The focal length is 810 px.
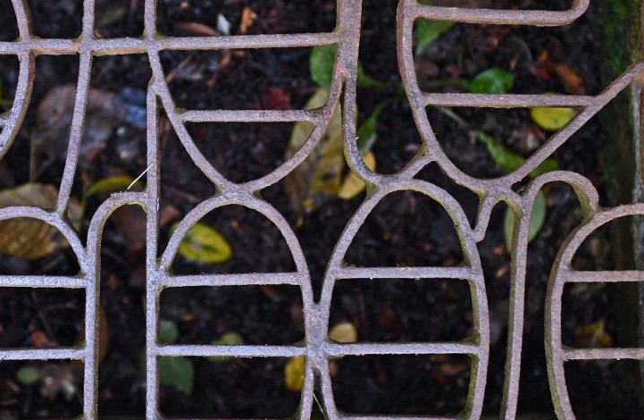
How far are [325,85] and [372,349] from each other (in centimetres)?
92

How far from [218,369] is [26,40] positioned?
122 centimetres

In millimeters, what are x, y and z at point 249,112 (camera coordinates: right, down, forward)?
(-175, -234, 1942)

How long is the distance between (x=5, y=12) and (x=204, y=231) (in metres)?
0.97

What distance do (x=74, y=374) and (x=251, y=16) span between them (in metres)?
1.31

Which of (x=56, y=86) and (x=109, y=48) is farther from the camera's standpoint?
(x=56, y=86)

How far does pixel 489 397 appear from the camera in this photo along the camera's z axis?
2.66 m

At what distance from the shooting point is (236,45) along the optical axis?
2004mm

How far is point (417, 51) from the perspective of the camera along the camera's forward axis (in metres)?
2.73

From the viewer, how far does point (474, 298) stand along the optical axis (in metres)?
2.07

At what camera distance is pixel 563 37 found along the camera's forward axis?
275 cm

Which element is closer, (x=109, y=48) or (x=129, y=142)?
(x=109, y=48)

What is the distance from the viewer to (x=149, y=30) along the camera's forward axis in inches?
76.9

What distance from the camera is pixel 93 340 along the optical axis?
193cm

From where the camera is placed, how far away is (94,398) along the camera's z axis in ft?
6.39

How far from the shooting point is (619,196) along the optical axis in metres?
2.61

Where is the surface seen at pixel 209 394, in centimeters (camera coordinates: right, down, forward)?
(-36, 60, 260)

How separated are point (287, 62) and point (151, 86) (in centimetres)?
82

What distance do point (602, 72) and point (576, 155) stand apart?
0.90ft

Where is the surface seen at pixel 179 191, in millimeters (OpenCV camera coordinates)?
(-468, -60, 2631)

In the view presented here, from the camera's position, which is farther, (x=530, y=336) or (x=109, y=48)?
(x=530, y=336)
